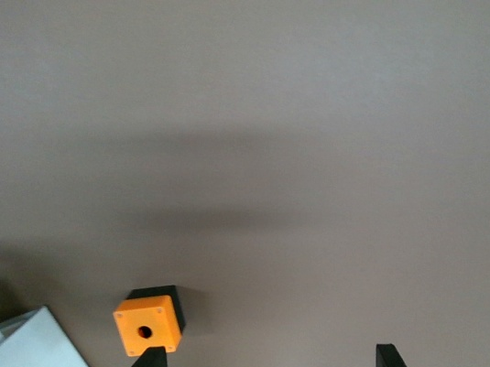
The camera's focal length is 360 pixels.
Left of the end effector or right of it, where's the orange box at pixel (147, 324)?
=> Left
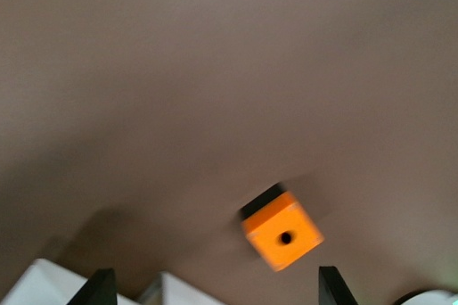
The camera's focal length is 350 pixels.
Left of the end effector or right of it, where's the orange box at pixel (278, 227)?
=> Right
